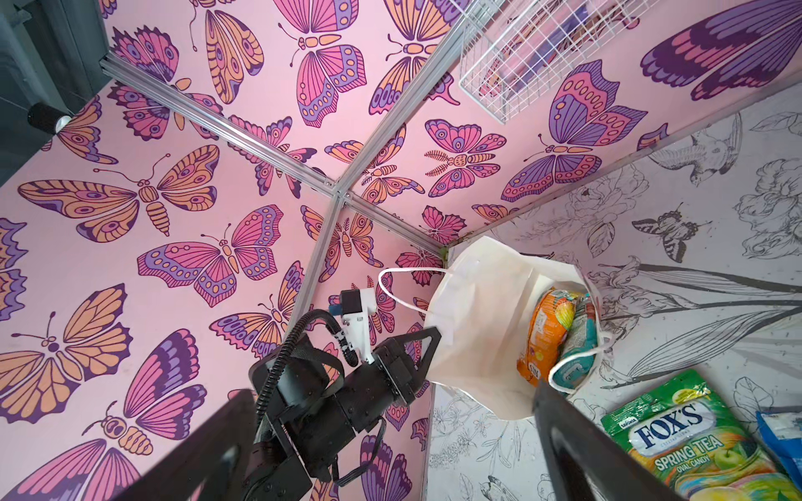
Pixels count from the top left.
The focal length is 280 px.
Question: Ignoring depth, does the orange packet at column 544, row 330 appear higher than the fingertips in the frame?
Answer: yes

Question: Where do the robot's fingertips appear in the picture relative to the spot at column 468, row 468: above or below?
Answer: above

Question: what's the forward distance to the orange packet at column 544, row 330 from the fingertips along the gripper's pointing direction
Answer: 27.4 centimeters

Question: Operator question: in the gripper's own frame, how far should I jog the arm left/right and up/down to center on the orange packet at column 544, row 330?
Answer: right by 24.1 centimeters and down by 22.5 centimeters

